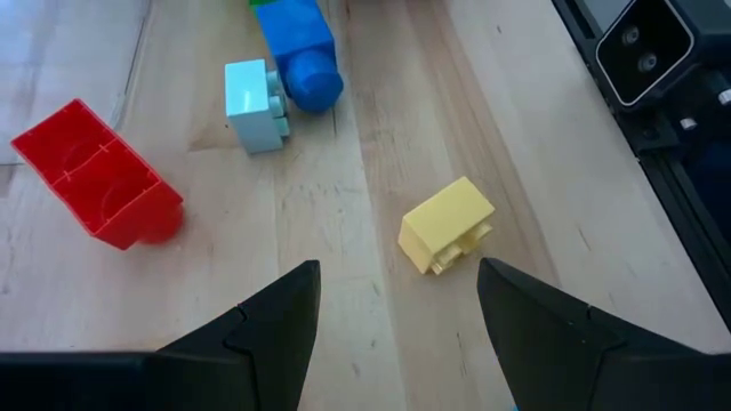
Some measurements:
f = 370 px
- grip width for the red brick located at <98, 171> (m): 0.032
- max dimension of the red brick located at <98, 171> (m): 0.069
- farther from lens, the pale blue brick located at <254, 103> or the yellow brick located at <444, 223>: pale blue brick
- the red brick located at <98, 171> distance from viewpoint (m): 0.149
